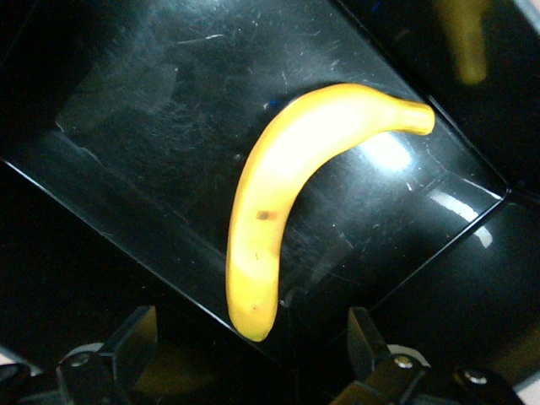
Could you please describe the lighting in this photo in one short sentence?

The scene is unevenly lit, with bright glare in places and dark shadows towards the edges.

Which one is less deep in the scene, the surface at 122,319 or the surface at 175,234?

surface at 122,319

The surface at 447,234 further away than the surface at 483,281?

yes

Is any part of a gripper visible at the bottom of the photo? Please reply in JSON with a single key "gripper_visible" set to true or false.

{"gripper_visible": true}

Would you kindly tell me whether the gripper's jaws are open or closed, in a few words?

Open, with a gap between them

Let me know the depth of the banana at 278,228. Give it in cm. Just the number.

19.1

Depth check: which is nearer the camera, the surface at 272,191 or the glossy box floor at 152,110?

surface at 272,191

